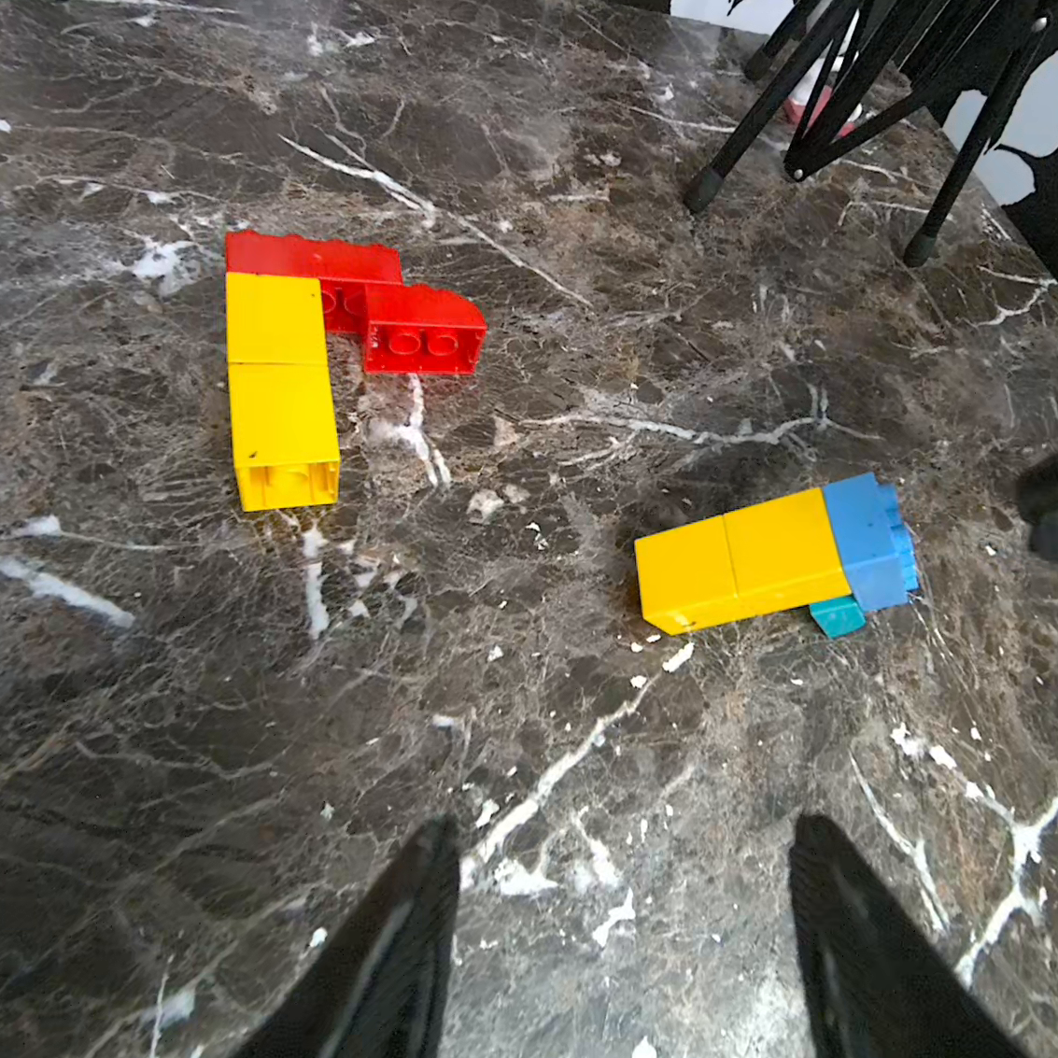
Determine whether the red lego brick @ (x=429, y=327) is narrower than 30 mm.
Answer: no
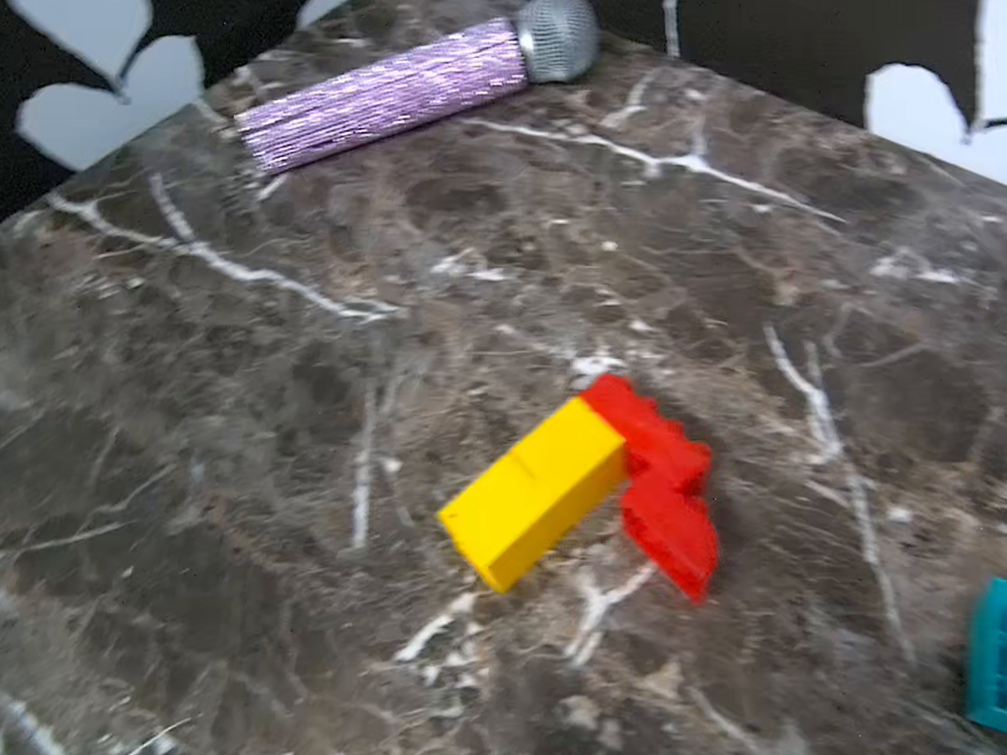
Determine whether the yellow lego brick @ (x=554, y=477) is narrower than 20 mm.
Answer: no
